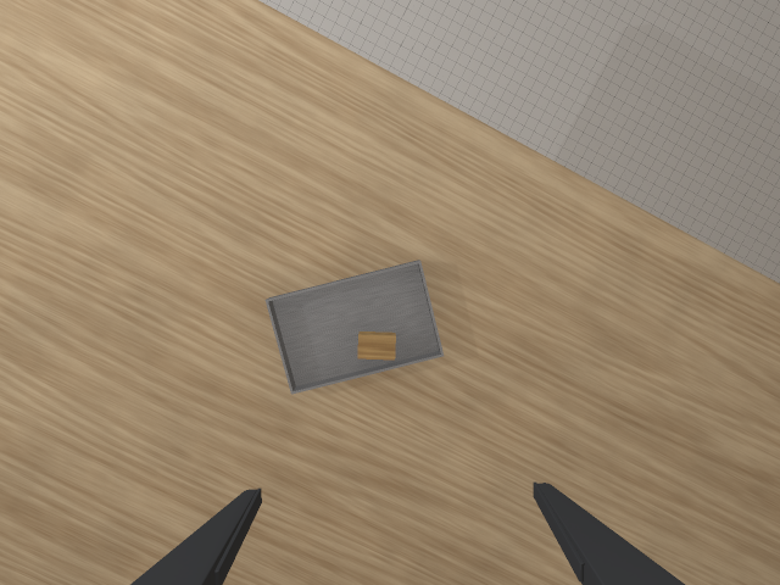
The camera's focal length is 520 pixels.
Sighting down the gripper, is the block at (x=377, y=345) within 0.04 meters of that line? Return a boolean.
true
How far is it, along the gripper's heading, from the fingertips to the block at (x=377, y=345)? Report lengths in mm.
Close to 282 millimeters.
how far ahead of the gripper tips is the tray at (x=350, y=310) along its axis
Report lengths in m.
That'd be 0.300 meters.
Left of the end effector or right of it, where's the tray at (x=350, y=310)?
For the tray at (x=350, y=310), it's left.
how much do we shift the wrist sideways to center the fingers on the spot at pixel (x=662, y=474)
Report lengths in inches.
My estimate is 9.4 inches right.
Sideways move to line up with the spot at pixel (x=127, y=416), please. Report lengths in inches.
Maybe 9.0 inches left.
